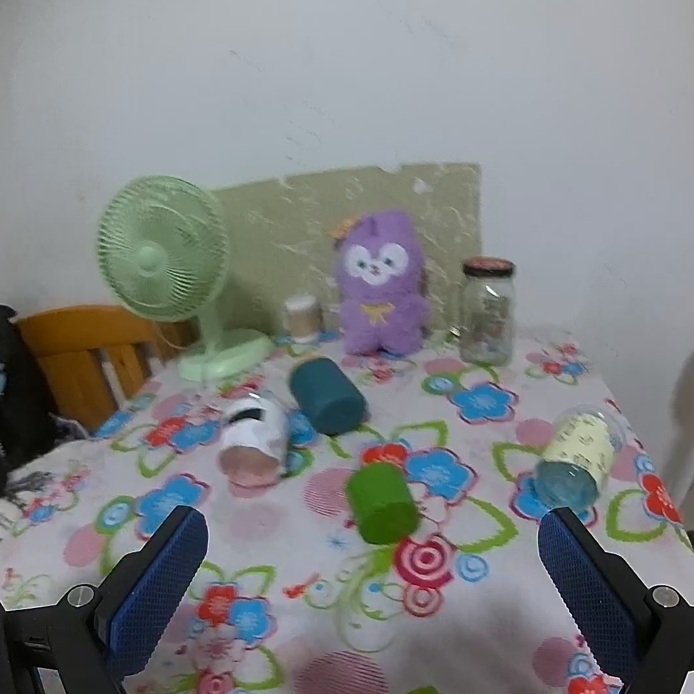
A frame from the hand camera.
What does the purple plush toy measure across?
A: 12cm B: 7cm C: 21cm
Answer: A
In terms of distance to the camera, which is greater: the purple plush toy or the green fan?
A: the purple plush toy B: the green fan
Answer: A
Tell me the distance between the green fan seen at <161, 246> and the purple plush toy seen at <384, 311>.
A: 61cm B: 17cm C: 32cm D: 115cm
Answer: C
